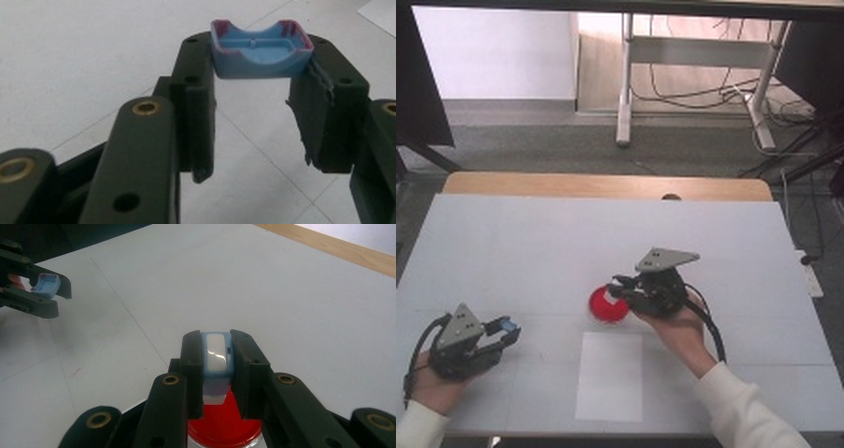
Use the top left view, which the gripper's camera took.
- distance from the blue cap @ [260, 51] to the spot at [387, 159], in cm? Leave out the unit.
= 3.6
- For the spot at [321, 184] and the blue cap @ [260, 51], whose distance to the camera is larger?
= spot at [321, 184]
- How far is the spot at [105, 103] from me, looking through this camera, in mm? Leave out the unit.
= 166
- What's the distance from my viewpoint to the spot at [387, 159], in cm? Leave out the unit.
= 5.9
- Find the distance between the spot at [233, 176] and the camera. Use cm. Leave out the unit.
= 14.1
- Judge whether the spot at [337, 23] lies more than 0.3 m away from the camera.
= No.
